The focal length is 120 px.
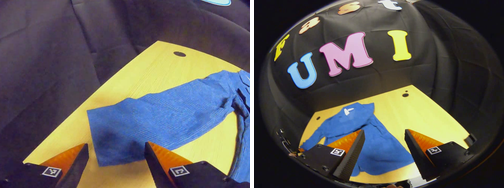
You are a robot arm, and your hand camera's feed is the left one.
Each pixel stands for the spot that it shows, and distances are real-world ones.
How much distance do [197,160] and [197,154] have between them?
0.013 meters

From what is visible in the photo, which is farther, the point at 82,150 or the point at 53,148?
the point at 53,148

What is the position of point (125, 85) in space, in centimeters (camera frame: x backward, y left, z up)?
(-31.9, -0.3, 2.6)

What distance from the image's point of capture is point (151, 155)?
11.0 cm

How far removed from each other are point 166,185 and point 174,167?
0.018 m

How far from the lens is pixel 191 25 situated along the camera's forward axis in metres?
0.410

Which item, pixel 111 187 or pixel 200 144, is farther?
pixel 200 144

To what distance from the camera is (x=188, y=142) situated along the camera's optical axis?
183mm

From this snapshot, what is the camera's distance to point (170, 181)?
58 mm

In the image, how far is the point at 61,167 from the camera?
0.233 feet

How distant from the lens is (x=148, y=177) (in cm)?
14.1

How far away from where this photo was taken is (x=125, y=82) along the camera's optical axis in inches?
12.96

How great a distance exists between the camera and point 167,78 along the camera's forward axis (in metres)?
0.340

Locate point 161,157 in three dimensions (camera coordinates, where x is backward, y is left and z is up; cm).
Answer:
(-10.0, -3.8, -6.9)

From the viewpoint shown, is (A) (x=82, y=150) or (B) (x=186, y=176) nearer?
(B) (x=186, y=176)

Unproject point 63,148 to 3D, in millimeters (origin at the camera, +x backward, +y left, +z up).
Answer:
(-185, 118, -116)

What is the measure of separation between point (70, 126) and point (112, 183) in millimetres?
157

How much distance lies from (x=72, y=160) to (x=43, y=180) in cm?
4.6

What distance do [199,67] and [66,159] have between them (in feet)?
1.668

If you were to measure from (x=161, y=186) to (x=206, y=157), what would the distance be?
0.160 metres

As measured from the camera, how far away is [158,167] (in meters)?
0.086

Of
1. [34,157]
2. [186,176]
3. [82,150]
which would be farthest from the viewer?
[34,157]

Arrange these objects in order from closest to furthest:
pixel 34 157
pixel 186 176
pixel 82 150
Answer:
pixel 186 176, pixel 82 150, pixel 34 157
